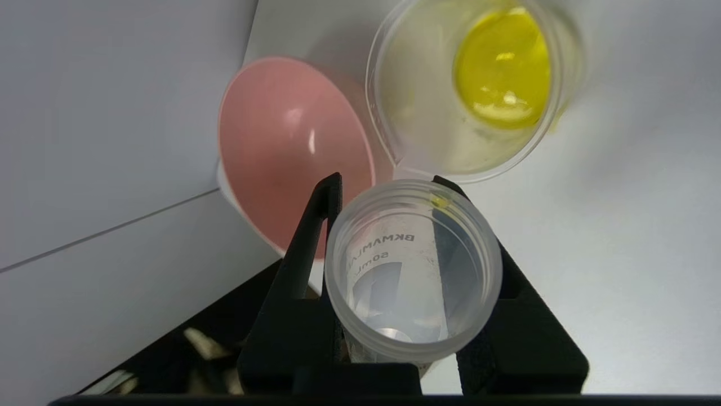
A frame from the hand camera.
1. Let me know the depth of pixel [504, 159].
The camera is 0.247 m from pixel [504, 159].
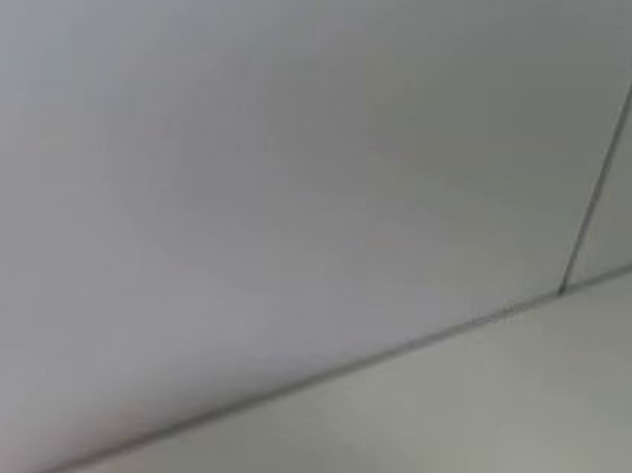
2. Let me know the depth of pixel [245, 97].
The camera is 0.247 m from pixel [245, 97].
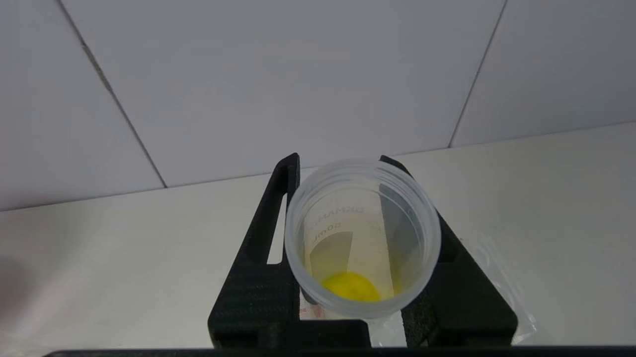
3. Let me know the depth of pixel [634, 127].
The camera is 0.489 m from pixel [634, 127].
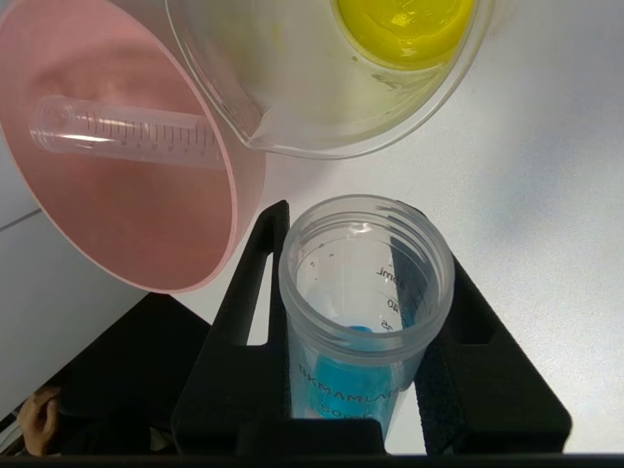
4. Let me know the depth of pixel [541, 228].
The camera is 0.203 m from pixel [541, 228].
